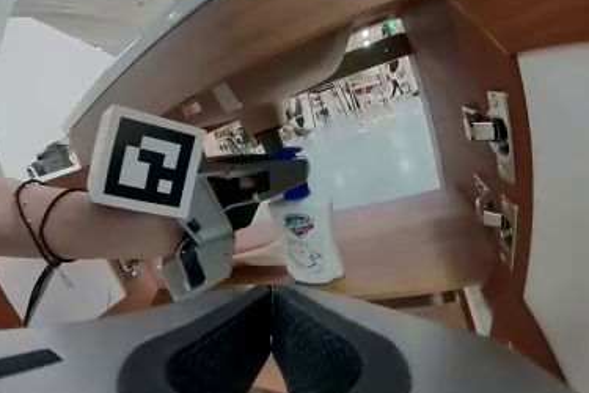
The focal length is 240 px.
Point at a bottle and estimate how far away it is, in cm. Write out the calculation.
Position in the image: (303, 217)
Opposite edges: (283, 242), (332, 227)
Size in pixels = √((332 - 283)² + (242 - 227)²) = 51 px
Physical size ≈ 5.6 cm
Depth = focal length × physical size / size in pixels = 240 × 5.6 / 51 = 26.4 cm
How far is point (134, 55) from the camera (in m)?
0.229
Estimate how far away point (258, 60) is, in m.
0.182
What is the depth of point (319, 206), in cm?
24.2
